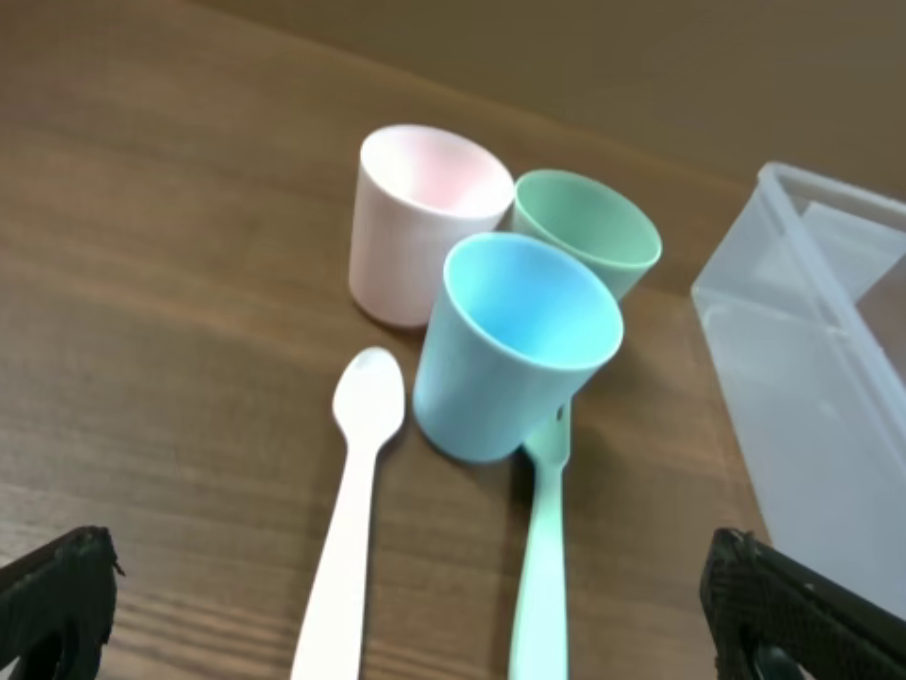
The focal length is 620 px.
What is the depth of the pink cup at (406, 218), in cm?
32.0
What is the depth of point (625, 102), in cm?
56.9
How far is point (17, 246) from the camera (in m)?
0.295
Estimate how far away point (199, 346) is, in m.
0.285
